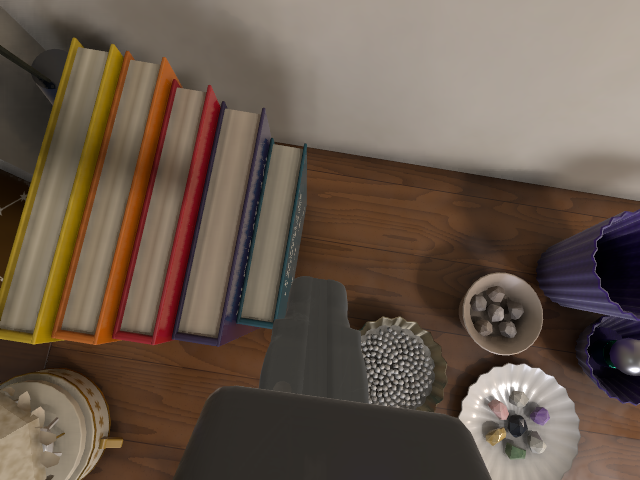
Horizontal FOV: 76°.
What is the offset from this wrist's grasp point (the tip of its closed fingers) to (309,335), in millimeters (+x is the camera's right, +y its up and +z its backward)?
(-2, -5, 45)

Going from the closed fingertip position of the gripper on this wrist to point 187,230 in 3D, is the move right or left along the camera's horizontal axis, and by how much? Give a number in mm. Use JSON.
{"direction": "left", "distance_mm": 86}

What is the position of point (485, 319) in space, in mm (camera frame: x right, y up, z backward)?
(196, -94, -482)

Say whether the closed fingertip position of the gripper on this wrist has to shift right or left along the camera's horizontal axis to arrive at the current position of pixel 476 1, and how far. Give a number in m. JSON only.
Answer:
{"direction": "right", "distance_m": 0.102}

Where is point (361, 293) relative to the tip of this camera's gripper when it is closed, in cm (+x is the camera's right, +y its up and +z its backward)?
(5.3, -4.4, -34.5)

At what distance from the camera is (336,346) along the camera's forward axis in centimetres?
11.7

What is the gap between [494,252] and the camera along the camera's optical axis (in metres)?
0.526

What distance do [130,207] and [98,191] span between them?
0.024 meters

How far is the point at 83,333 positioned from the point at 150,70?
0.166m

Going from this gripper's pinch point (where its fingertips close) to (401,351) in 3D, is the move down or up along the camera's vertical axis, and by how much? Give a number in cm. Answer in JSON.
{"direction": "down", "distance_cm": 10.7}

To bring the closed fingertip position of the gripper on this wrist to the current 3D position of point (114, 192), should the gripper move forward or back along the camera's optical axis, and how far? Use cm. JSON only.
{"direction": "forward", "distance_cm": 8.0}

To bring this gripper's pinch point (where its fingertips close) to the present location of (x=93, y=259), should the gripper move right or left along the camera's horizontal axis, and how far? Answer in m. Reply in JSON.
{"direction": "left", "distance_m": 0.132}

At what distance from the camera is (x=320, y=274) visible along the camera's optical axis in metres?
0.514

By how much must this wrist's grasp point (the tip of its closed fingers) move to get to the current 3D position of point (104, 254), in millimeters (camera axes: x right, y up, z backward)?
(-126, 15, -74)

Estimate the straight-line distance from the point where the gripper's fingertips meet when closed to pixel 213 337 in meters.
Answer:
0.132

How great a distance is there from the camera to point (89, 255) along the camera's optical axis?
0.240 m

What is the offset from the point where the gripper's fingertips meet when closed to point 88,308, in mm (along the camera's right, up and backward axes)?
(-132, -16, -68)

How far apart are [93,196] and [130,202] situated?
23mm

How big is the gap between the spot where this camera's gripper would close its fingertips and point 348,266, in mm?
352

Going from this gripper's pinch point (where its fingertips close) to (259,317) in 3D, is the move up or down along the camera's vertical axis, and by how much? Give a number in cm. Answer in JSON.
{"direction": "down", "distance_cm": 3.6}
